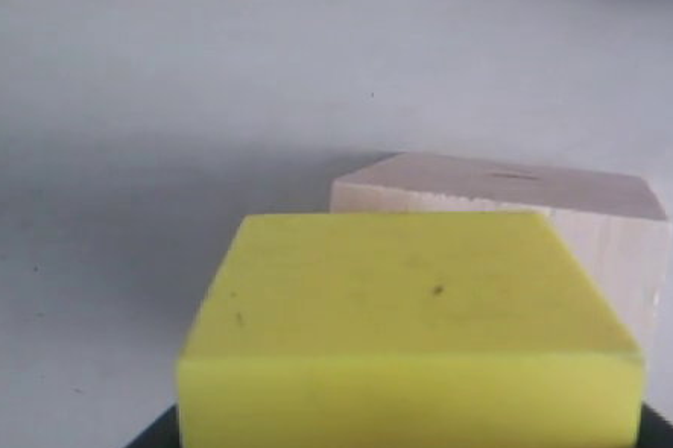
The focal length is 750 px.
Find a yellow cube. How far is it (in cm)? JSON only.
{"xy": [407, 427], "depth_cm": 8.9}
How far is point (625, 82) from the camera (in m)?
0.238
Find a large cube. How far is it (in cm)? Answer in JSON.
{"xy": [582, 214], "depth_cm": 17.1}
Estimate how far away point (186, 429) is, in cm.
8.9
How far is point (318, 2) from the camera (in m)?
0.257
